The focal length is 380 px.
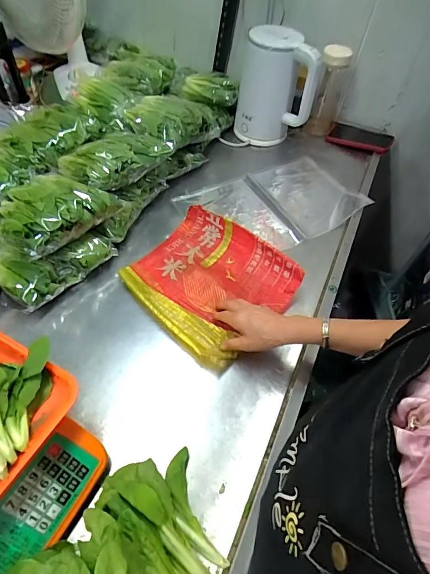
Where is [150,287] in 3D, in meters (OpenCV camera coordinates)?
(-0.120, 0.002, 0.698)

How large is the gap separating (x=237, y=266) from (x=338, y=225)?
0.26m

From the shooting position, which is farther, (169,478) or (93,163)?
(93,163)

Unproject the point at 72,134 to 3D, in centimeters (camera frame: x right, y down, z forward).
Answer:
(-29.9, -31.9, 78.7)

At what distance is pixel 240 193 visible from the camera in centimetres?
88.7

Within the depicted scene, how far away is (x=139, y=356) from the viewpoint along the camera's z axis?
642mm

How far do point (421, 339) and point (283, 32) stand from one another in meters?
0.77

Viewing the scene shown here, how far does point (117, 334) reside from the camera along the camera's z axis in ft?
2.15

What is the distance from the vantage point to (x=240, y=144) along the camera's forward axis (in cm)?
99.0

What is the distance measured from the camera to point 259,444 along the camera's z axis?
550 millimetres

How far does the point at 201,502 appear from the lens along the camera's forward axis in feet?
1.64

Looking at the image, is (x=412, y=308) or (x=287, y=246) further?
(x=412, y=308)

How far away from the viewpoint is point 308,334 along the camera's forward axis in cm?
53.9

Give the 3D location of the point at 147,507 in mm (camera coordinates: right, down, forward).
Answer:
(-80, 261, 445)

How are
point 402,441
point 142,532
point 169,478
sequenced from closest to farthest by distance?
1. point 402,441
2. point 142,532
3. point 169,478

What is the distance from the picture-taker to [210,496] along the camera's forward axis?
1.656 ft

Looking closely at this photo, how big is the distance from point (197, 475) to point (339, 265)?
0.45 metres

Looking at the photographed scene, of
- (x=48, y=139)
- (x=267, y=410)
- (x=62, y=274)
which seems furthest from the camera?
(x=48, y=139)

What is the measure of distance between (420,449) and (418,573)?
6.0 cm

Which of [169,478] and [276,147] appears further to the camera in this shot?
[276,147]

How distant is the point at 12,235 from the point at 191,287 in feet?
1.03

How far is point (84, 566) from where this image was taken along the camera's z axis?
15.84 inches

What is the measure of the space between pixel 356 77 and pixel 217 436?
92.9cm
